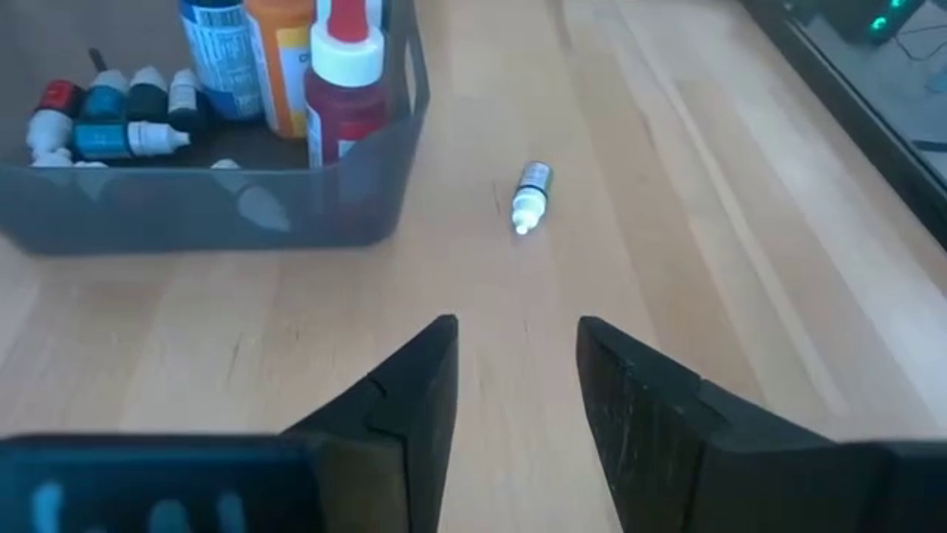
| the white cap at column 156, row 139 horizontal offset from tool tip | Left 17.0 cm |
| the small red-labelled bottle at column 346, row 110 target offset from the gripper tips | Left 6.0 cm; up 4.8 cm; forward 10.1 cm |
| the white cap at column 156, row 139 offset from the jaw tips along pointing direction | 14.7 cm |
| the small white-capped bottle at column 530, row 197 sideways distance from gripper | Right 2.1 cm |
| Image up/down needed from the gripper axis for the white cap at column 156, row 139 | Up |
| forward reach from the gripper tips to the small white-capped bottle at column 530, row 197 | 16.3 cm |
